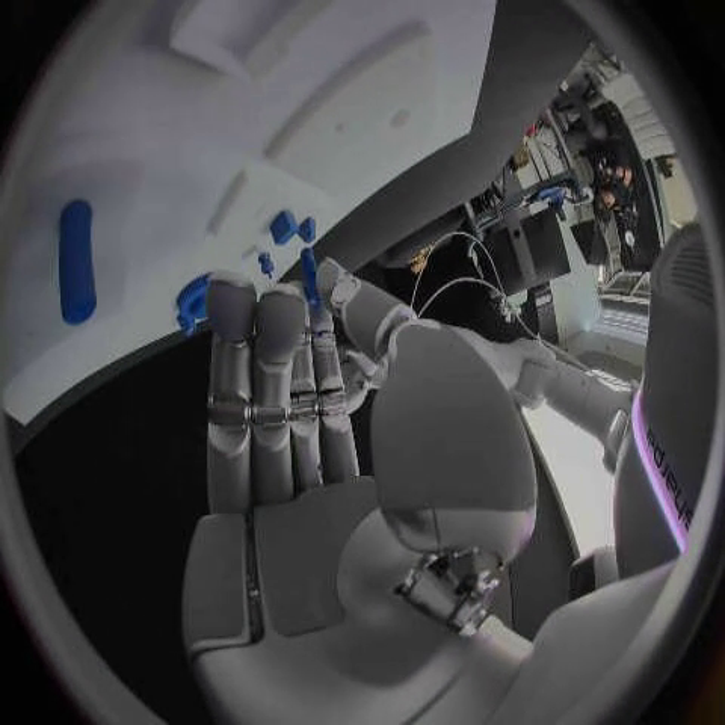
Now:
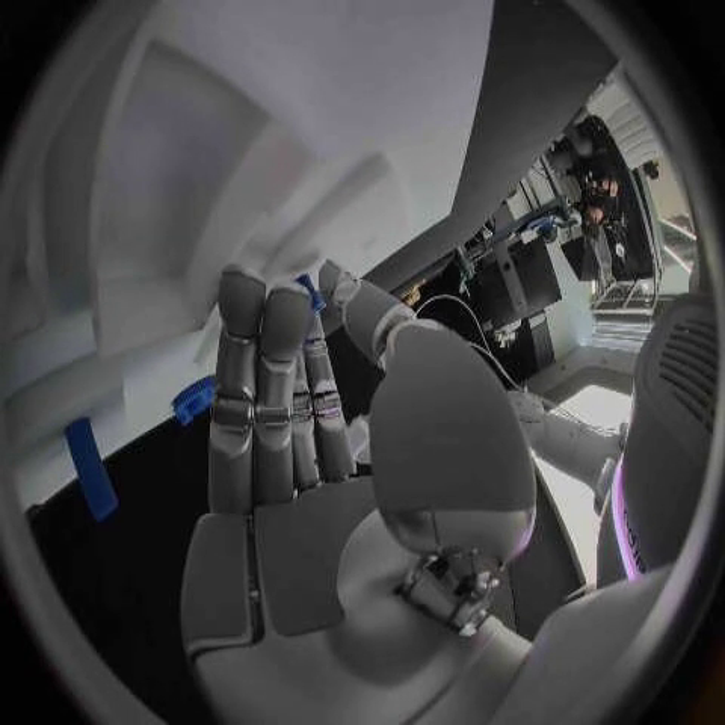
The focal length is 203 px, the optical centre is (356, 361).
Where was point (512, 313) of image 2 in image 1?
[520, 281]
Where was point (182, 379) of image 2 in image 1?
[192, 262]
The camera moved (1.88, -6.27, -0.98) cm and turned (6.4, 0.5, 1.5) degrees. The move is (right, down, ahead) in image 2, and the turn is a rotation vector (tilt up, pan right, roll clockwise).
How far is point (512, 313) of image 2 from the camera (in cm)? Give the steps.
Match in image 1: (520, 281)
Lens distortion: too large to triangulate
Depth by eye ≈ 90.1 cm
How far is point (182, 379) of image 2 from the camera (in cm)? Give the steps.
Match in image 1: (192, 262)
Lens distortion: too large to triangulate
Depth by eye ≈ 14.5 cm
